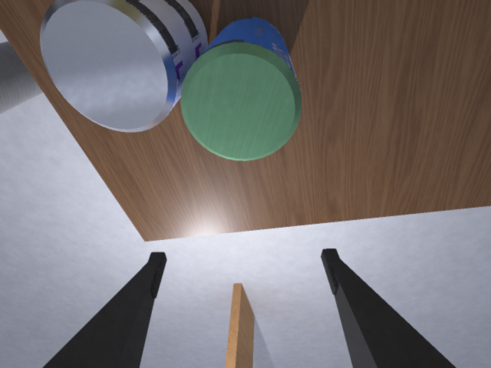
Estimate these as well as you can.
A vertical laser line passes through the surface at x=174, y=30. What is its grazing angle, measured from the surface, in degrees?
0
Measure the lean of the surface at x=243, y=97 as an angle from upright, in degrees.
90
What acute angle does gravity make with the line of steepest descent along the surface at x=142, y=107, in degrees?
90
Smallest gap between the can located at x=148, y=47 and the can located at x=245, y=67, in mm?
5
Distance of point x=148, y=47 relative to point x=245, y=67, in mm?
52
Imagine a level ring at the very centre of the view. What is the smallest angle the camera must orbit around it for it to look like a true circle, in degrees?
38
